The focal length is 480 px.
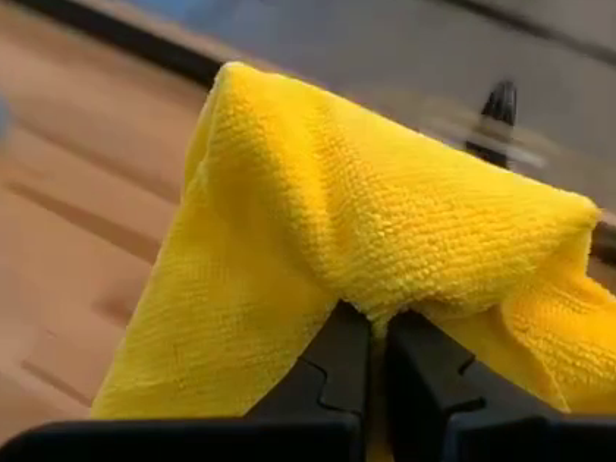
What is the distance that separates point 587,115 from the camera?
146.5 cm

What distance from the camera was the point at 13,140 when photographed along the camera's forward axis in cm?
36.6

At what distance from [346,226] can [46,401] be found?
0.879ft

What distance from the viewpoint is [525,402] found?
0.198 feet

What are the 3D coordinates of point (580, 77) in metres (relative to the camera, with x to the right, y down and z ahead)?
(0.905, -0.512, 1.538)

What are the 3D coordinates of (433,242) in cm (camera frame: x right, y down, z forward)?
(2.4, 0.2, 9.1)

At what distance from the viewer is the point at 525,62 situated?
1563 millimetres

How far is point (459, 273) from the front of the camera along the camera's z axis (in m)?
0.088

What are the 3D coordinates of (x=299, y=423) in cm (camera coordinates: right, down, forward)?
(-0.1, 1.4, 3.6)

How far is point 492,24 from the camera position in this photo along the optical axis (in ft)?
5.388

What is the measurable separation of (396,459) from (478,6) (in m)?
1.898

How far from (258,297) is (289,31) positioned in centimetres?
164.9

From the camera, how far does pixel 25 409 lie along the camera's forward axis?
283 millimetres

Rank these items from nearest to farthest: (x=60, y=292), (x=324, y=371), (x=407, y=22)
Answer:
(x=324, y=371) < (x=60, y=292) < (x=407, y=22)

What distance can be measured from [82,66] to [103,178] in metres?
0.111

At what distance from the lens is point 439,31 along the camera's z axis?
5.317ft

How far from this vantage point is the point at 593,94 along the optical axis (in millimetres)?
1503

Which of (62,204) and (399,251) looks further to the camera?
(62,204)

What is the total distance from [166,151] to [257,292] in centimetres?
27.8

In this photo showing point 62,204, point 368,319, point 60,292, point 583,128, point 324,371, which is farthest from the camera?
point 583,128

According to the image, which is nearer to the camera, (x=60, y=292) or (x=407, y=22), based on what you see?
(x=60, y=292)

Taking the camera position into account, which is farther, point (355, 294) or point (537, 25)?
point (537, 25)
